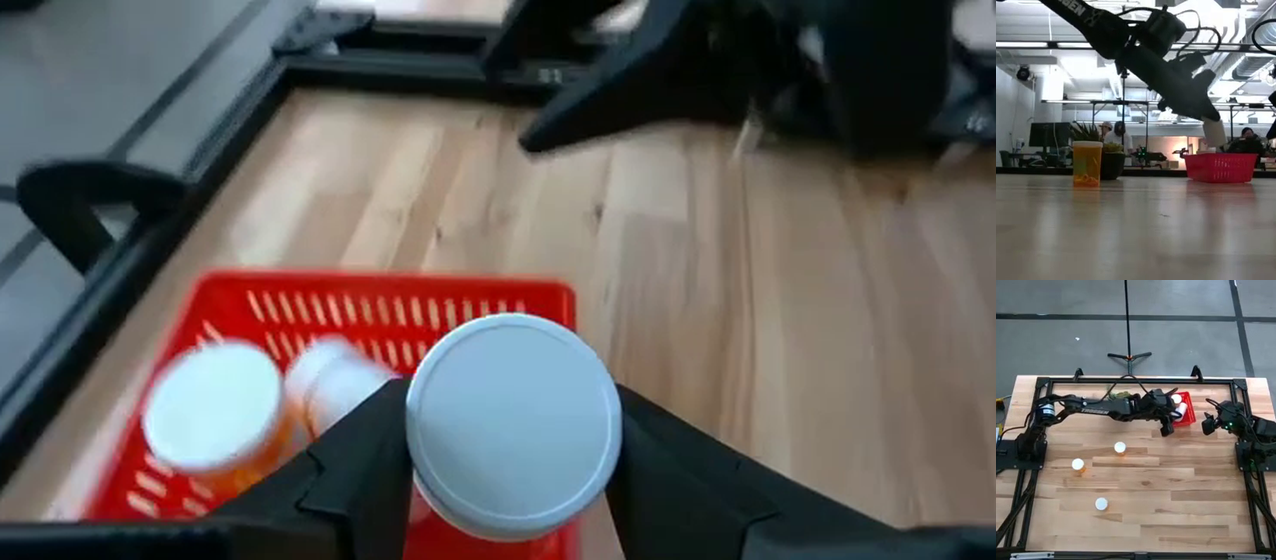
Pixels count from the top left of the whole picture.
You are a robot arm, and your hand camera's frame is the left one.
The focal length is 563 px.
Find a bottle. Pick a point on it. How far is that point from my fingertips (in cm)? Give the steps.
Where the fingertips would meet: at (514, 414), depth ≈ 11.0 cm
Bottle: at (514, 424), depth ≈ 9.4 cm
Ahead = object depth - fingertip depth = 9.4 - 11.0 = -1.6 cm
Right of the fingertips ≈ -0.1 cm
Down from the fingertips ≈ -0.1 cm
Straight-line distance = √(ahead² + right² + down²) = √((-1.6)² + (-0.1)² + (-0.1)²) = 1.6 cm
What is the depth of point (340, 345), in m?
0.23
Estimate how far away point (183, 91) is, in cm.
205.2
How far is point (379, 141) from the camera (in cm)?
36.4
